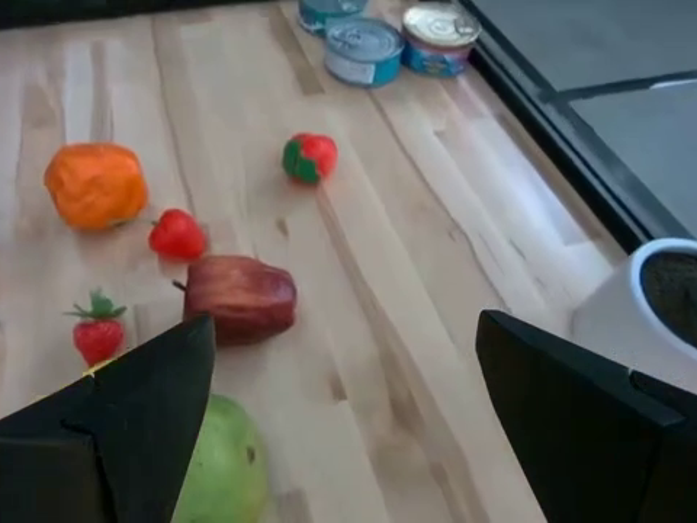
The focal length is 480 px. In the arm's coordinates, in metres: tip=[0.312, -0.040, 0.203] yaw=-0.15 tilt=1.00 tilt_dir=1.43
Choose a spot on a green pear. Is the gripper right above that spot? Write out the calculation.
Green pear: pixel (225, 488)
Going straight down, the gripper lands at: (331, 506)
Error right in the image ~ -0.053 m
Error up in the image ~ -0.003 m
Image right, in the arm's axes = (cos(yaw), sin(yaw)) = (cos(-0.15), sin(-0.15)) = (0.989, -0.149)
Image up, in the arm's axes = (-sin(yaw), cos(yaw)) = (0.149, 0.989)
Move = error right * image right + error up * image up = -0.053 * (0.989, -0.149) + (-0.003) * (0.149, 0.989) = (-0.053, 0.005) m
Target = tip + move = (0.312, -0.040) + (-0.053, 0.005) = (0.259, -0.035) m
Length of the move = sqrt((-0.053)**2 + 0.005**2) = 0.053 m
Lined up (within 0.02 m)? 0.053 >= 0.02, so no
